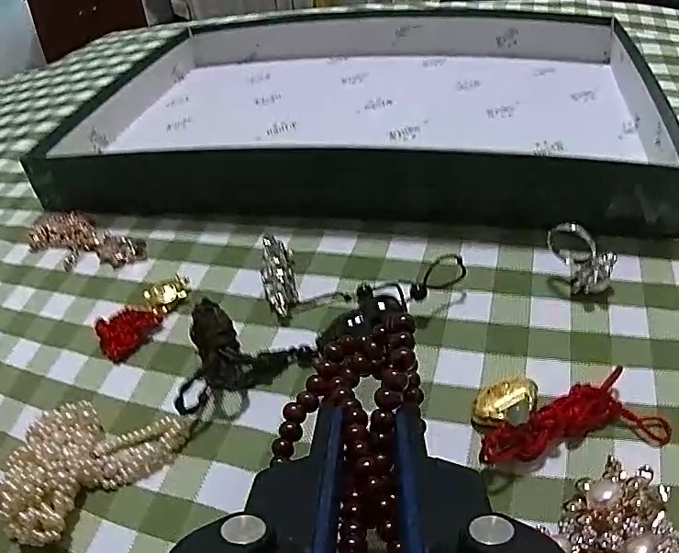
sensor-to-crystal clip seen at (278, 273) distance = 8.5 inches
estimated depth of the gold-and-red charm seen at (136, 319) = 8.1 inches
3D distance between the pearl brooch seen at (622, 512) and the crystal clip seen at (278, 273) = 5.8 inches
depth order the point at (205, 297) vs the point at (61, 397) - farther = The point at (205, 297)
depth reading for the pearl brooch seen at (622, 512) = 4.7 inches
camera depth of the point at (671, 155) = 8.6 inches
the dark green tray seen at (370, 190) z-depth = 9.2 inches
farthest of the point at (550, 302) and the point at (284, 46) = The point at (284, 46)
